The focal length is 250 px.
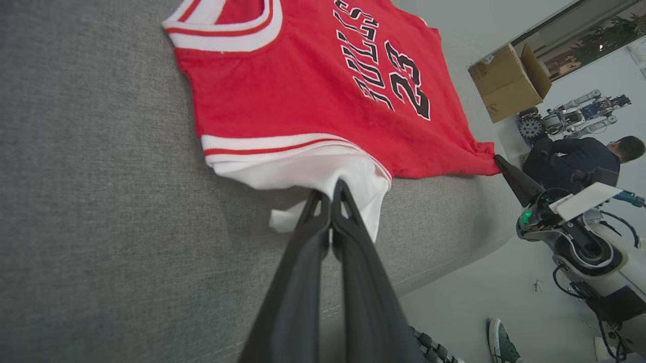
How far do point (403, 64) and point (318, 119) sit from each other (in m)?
0.181

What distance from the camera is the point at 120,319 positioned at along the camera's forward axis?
3.90 inches

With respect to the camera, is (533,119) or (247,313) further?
(533,119)

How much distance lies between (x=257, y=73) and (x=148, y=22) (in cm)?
6.2

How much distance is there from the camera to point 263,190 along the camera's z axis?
15.0cm

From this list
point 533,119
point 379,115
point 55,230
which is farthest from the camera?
point 533,119

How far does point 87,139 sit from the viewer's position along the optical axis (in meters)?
0.102

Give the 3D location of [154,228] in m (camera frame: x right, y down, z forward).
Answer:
(-0.077, 0.025, 0.111)

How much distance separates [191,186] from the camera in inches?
4.89

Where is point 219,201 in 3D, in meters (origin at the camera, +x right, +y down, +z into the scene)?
(-0.055, 0.015, 0.131)

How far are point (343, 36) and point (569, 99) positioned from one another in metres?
3.003

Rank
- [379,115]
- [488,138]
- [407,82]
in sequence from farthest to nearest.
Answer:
[488,138] > [407,82] > [379,115]

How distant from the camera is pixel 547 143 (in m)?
1.742

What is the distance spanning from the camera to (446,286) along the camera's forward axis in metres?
0.706

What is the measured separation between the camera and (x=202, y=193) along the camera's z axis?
127 millimetres

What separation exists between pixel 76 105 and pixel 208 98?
0.056 metres

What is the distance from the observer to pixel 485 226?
13.79 inches

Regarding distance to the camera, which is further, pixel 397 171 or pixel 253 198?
pixel 397 171

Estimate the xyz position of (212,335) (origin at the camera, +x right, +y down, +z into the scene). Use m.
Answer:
(-0.055, 0.081, 0.120)

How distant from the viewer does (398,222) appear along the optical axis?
8.71 inches

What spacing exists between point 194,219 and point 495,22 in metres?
1.124

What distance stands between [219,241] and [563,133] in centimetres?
294.8

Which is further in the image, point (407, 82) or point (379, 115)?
point (407, 82)
